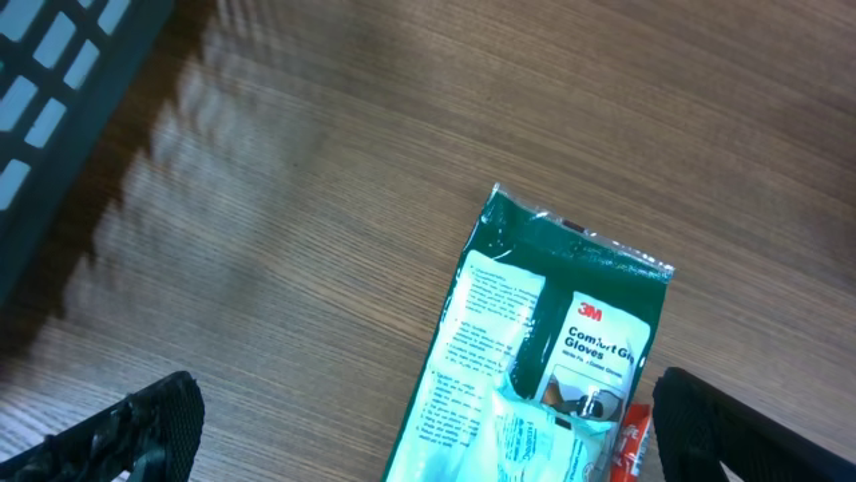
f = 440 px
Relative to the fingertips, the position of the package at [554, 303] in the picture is higher.
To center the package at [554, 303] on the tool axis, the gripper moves 0.078 m to the right and 0.081 m down.
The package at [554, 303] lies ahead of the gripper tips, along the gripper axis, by 0.156 m.
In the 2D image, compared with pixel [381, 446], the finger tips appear higher.
